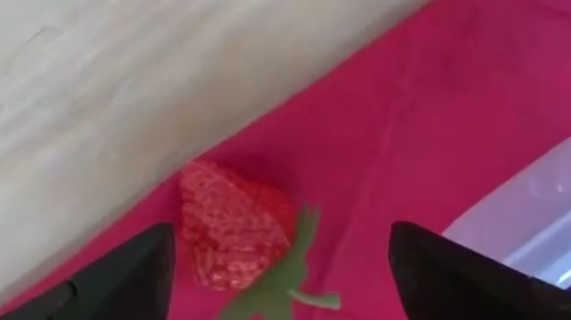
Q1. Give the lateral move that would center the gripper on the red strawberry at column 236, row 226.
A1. Left: 13 mm

